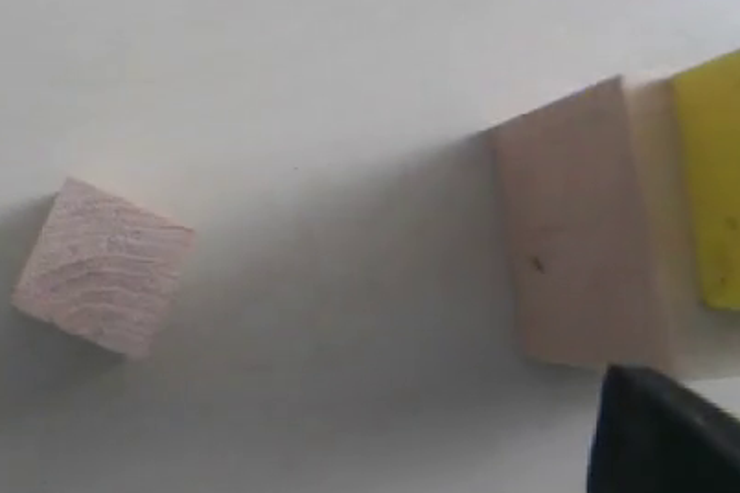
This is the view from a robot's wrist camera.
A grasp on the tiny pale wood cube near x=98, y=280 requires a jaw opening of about 3.8 cm.
